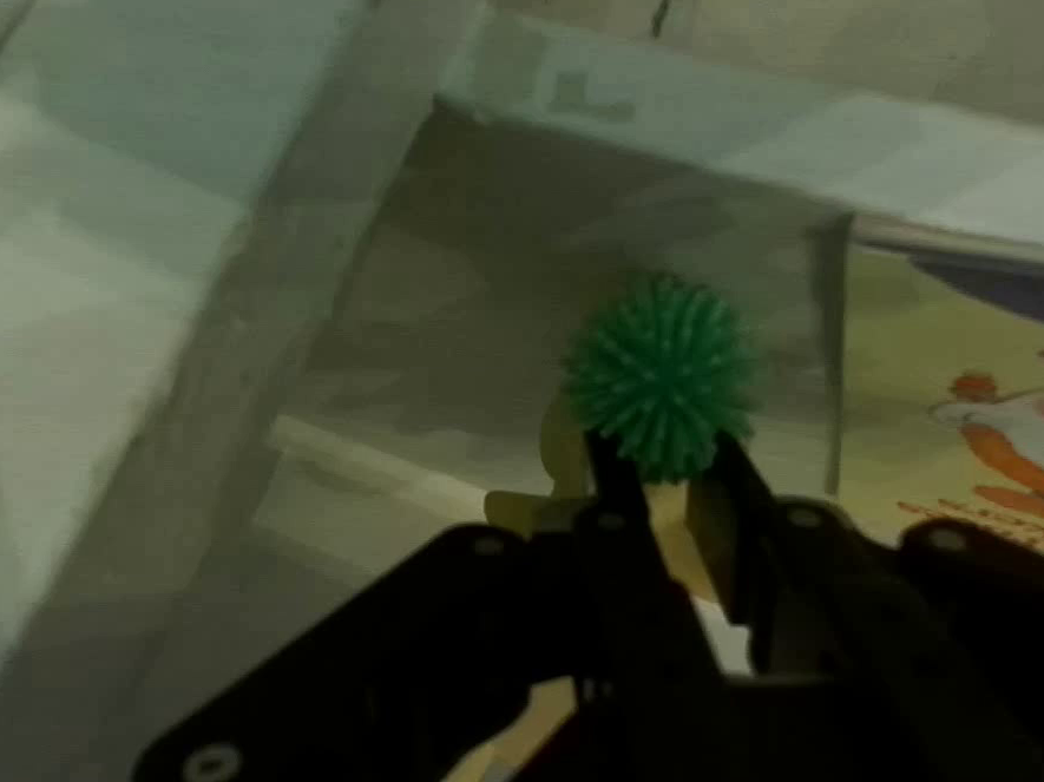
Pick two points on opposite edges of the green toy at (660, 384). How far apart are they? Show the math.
Actual size ≈ 3.3 cm
Edges: (601, 433), (740, 320)
Size in pixels = sqrt((740 - 601)^2 + (433 - 320)^2) = 179 px
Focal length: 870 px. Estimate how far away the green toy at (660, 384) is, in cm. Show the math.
Distance from the camera = focal length * actual size / size in pixels = 870 * 3.3 / 179 = 16.0 cm
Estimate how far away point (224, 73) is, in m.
0.104
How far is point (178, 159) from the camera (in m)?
0.101
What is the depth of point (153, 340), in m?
0.094
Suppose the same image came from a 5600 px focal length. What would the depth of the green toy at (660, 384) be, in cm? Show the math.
Distance from the camera = focal length * actual size / size in pixels = 5600 * 3.3 / 179 = 103.2 cm
